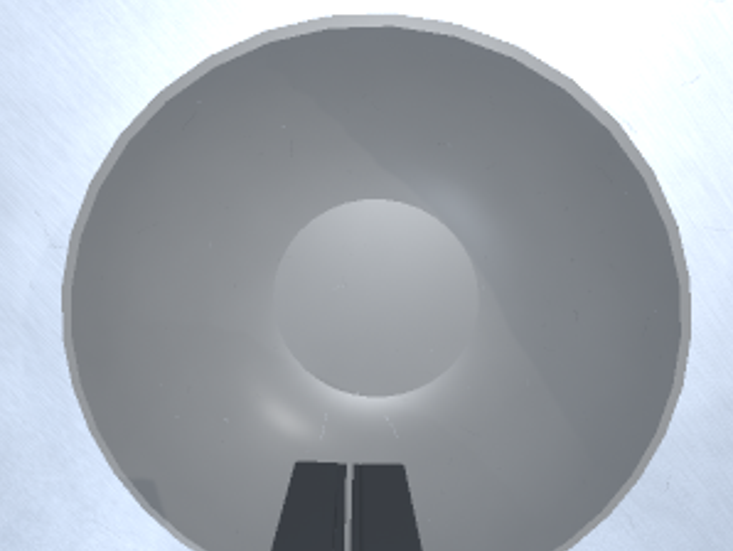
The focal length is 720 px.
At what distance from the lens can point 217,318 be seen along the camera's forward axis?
0.908 ft

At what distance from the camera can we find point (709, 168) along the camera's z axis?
0.880ft

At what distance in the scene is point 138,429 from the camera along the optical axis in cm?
24.8

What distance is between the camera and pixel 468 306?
0.280 m

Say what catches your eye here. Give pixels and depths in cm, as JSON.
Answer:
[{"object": "bowl", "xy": [377, 296], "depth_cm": 28.1}]

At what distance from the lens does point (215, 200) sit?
0.843 ft

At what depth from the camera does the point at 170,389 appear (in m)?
0.263

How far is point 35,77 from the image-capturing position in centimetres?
27.1
